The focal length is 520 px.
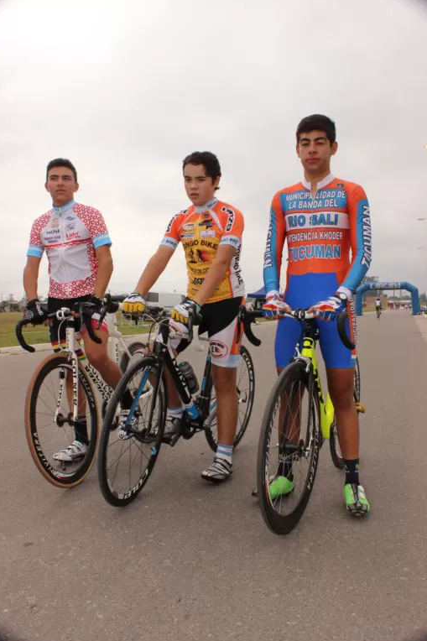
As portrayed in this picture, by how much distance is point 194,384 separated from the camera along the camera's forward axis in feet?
11.9

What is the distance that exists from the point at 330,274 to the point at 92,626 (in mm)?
2134

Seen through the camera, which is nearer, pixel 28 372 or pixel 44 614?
pixel 44 614

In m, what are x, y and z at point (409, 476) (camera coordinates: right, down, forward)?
(1.40, 1.12, 3.73)

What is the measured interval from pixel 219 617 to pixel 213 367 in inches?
73.1

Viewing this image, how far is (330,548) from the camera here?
2604mm

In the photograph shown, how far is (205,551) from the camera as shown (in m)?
2.58

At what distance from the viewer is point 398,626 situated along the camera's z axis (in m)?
1.96

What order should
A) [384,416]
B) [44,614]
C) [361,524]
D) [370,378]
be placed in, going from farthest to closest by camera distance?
[370,378], [384,416], [361,524], [44,614]

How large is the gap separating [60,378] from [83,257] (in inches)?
38.4

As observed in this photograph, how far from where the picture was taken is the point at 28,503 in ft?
10.5

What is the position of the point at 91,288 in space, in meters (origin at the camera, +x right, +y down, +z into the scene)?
(-0.93, -0.25, 3.97)

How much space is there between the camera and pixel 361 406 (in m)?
3.59

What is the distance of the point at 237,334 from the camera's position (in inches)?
144

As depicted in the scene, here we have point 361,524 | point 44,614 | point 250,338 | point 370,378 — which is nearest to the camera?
point 44,614

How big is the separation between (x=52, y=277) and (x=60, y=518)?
1.81 m

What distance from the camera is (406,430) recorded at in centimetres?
507

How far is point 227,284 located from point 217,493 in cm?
140

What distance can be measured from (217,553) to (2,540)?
1118mm

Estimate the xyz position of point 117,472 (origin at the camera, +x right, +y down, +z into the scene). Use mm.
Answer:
(-582, 918, 3150)

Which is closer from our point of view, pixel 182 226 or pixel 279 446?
pixel 279 446

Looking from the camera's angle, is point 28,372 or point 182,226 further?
point 28,372

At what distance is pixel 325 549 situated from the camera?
102 inches
